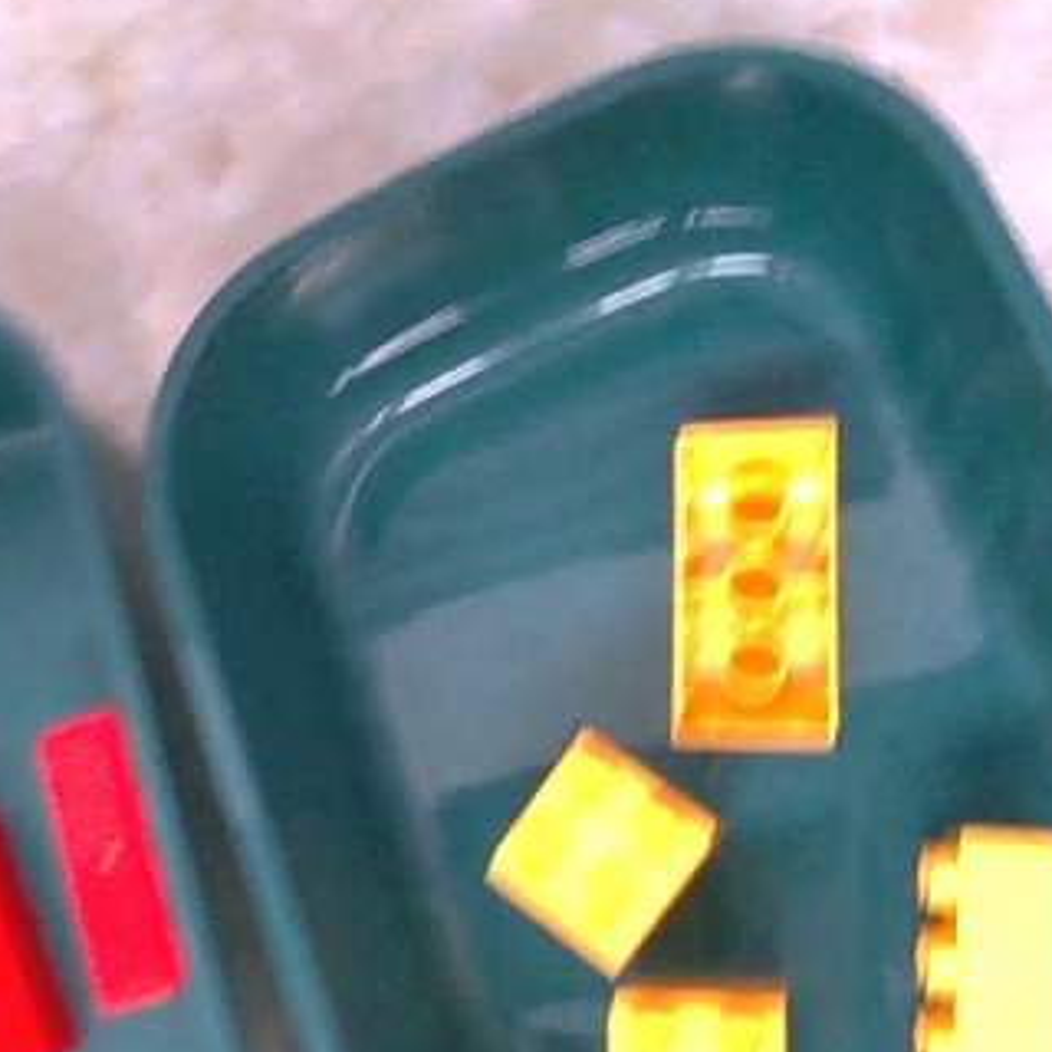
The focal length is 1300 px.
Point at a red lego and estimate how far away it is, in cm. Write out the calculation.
Pixel: (93, 793)
Edges: (74, 718), (147, 1009)
Apparent span = √((147 - 74)² + (1009 - 718)²) = 300 px
Actual span ≈ 6.6 cm
Distance from the camera = focal length × actual span / apparent span = 1300 × 6.6 / 300 = 28.6 cm
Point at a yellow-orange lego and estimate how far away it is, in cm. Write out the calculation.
Pixel: (757, 629)
Edges: (756, 422), (756, 747)
Apparent span = 747 - 422 = 325 px
Actual span ≈ 6.7 cm
Distance from the camera = focal length × actual span / apparent span = 1300 × 6.7 / 325 = 26.8 cm
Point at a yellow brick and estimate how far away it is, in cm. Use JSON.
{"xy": [692, 1047], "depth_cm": 23.9}
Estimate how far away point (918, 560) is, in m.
0.275
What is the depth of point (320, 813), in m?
0.266
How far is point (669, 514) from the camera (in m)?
0.291
